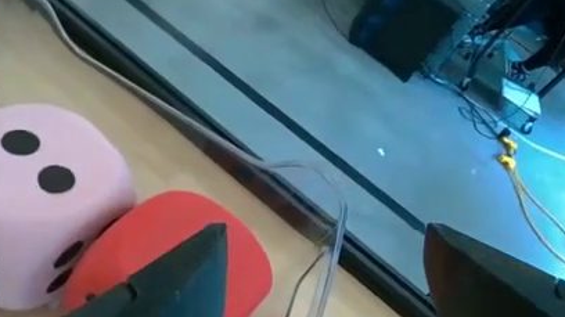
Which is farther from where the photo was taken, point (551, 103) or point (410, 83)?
point (551, 103)

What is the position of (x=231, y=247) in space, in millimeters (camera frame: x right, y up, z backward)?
(-26, -45, -228)

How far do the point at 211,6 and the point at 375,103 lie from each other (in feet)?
3.03

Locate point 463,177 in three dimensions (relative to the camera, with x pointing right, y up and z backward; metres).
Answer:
(0.863, -0.092, -2.126)

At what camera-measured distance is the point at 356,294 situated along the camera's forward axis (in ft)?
1.18

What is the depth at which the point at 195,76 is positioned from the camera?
1.77 m

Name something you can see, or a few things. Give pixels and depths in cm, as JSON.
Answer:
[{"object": "red die", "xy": [153, 233], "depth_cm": 22.0}]

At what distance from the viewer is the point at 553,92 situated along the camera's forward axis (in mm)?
3480

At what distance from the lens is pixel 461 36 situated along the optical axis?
2.42 metres

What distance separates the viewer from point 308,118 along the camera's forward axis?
6.230 feet

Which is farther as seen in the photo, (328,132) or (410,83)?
(410,83)

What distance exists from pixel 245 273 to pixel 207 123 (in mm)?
191

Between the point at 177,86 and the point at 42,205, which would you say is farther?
the point at 177,86

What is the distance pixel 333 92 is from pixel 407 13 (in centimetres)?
65.6

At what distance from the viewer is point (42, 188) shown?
21.4 cm

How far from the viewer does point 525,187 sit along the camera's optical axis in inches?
90.88

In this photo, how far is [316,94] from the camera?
6.716 feet

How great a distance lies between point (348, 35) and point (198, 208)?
2464 mm
